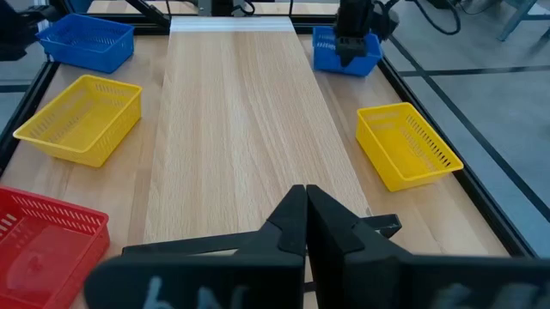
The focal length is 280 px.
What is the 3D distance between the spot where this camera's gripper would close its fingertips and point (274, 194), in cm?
15.9

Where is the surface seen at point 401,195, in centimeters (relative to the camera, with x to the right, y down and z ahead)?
(20.5, 6.5, 44.6)

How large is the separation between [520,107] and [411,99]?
203.2cm

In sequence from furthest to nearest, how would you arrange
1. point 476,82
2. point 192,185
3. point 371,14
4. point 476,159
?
point 476,82 → point 476,159 → point 371,14 → point 192,185

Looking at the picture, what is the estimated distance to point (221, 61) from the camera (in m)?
0.398

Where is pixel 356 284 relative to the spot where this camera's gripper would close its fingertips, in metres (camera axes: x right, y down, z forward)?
(0.006, 0.007, -0.055)

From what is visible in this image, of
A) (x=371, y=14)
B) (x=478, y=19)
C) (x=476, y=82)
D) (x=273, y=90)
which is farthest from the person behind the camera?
(x=478, y=19)

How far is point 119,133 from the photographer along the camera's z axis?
448 mm

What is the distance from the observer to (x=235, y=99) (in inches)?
13.72

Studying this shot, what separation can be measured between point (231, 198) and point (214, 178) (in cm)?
2.9

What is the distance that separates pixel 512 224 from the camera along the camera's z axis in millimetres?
417

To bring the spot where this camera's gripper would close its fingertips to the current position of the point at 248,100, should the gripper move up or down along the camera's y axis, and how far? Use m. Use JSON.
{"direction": "up", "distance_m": 0.086}

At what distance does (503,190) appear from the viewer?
1.463 meters

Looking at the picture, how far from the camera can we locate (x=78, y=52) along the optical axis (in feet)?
1.809

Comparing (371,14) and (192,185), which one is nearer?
(192,185)

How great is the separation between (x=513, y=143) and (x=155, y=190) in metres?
2.169

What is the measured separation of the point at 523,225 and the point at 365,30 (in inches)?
55.87

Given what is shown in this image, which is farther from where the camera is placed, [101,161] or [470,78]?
[470,78]

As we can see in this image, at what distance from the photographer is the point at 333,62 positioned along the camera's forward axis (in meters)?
0.617

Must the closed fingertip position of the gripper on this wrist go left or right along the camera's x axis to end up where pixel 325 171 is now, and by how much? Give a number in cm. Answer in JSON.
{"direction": "right", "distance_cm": 4.2}

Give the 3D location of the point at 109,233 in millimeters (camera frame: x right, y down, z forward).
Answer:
(-217, 105, 365)

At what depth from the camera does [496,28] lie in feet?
9.167

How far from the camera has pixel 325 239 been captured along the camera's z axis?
0.073 metres

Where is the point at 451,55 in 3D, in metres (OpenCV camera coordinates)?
(1.537, -0.860, 2.386)

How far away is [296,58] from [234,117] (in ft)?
0.502

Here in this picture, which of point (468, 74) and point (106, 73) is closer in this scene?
point (106, 73)

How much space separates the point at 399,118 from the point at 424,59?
7.119ft
